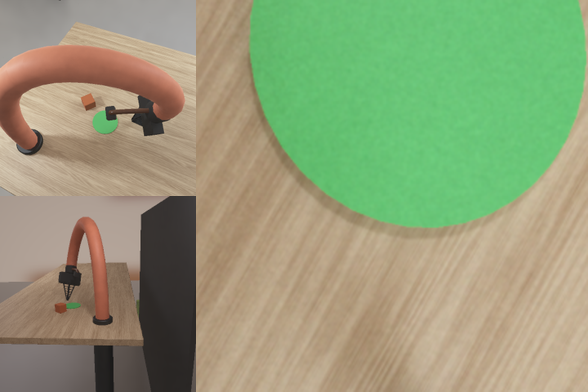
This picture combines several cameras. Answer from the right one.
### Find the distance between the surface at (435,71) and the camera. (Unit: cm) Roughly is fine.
Approximately 15 cm.

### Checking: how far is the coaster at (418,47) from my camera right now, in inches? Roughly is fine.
6 in.

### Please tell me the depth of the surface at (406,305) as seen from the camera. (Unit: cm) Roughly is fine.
Maybe 16 cm.

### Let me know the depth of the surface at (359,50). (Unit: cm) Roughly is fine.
It's 15 cm away.

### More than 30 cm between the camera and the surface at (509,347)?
No

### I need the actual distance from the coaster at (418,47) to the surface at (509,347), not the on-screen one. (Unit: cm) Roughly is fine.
9 cm

